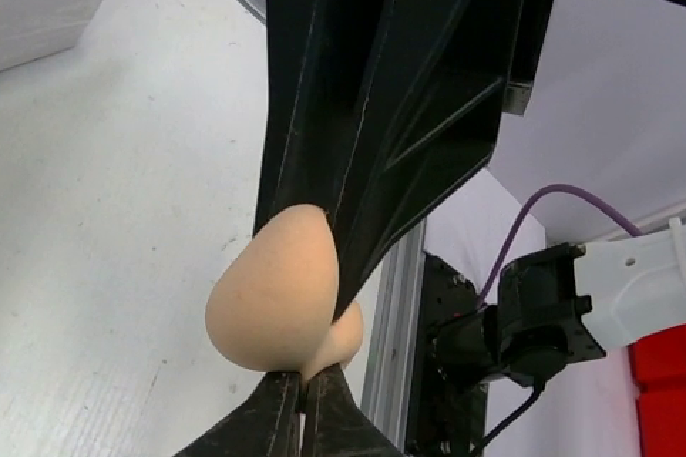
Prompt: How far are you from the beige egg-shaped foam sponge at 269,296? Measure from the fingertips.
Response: The gap is 4.3 cm.

